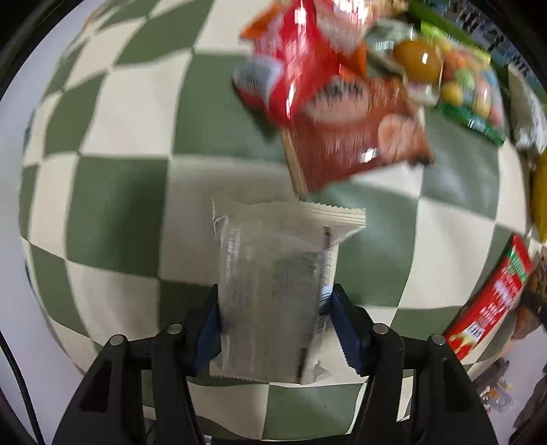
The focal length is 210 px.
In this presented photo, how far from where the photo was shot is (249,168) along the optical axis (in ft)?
0.368

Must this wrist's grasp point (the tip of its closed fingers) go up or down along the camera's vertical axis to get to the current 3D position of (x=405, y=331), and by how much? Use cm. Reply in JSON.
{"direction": "down", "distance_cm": 3.7}

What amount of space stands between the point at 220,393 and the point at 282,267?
0.117 meters

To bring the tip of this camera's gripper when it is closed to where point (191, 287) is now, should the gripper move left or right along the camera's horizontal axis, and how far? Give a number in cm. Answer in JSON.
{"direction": "left", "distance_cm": 4.6}

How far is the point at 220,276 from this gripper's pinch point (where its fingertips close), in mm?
47

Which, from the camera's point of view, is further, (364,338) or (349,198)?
(349,198)

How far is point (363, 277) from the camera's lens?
117 millimetres

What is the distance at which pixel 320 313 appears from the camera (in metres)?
0.090

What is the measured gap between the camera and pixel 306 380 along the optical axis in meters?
0.093

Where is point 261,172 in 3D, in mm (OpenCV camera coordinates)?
(-7, -33, 112)

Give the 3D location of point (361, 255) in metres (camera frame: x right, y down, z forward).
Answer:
(0.052, 0.014, 0.117)

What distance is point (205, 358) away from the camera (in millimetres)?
68

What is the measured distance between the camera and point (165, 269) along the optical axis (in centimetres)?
10.9

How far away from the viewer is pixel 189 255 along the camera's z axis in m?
0.110

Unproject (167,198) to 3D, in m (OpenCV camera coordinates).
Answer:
(-0.060, -0.019, 0.107)

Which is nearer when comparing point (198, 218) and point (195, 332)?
point (195, 332)

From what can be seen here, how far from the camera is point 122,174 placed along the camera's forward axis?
0.101 meters

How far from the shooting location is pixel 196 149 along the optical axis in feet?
0.354

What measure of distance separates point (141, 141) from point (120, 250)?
2.69 inches

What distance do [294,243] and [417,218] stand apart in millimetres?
92

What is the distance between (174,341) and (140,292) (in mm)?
66

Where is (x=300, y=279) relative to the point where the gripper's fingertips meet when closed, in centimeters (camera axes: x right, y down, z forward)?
(1.2, -1.5, -4.2)

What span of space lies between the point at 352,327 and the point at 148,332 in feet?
0.408

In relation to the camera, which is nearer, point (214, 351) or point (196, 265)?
point (214, 351)

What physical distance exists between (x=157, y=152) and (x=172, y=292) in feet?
0.271
